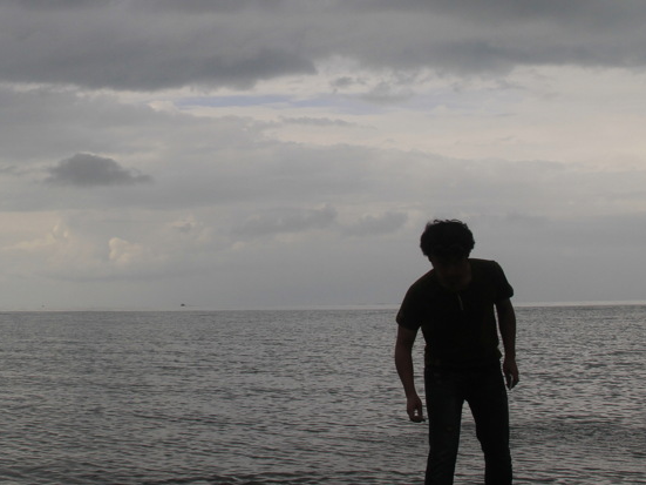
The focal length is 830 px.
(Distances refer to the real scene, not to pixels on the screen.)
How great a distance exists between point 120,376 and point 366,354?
899 inches

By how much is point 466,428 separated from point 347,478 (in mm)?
7140

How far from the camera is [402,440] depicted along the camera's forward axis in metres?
16.5

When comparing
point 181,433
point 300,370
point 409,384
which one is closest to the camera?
point 409,384

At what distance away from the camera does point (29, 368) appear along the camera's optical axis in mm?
37717

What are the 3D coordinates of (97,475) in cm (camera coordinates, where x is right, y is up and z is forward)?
(-347, -357, 1274)

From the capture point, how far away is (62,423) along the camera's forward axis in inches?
730

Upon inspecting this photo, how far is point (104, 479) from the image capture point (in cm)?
1242

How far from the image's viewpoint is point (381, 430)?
58.7ft

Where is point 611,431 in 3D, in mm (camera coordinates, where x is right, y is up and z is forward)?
(5640, -3732, 18268)

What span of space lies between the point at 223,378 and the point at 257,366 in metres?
7.35

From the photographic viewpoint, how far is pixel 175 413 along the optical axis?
67.6 ft

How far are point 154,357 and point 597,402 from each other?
28.5 m

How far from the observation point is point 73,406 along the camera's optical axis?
21874 millimetres

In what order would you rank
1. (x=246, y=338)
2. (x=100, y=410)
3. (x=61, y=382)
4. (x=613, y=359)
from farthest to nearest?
(x=246, y=338), (x=613, y=359), (x=61, y=382), (x=100, y=410)

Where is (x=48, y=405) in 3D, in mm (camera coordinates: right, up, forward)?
(-7443, -4458, 22119)

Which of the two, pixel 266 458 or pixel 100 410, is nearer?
pixel 266 458

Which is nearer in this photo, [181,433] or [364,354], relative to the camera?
[181,433]

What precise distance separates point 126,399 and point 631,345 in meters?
47.5

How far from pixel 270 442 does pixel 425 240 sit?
31.9 ft

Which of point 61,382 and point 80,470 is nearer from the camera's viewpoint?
point 80,470

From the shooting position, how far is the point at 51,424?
18.3 m

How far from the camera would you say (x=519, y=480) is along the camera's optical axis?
12.5 m
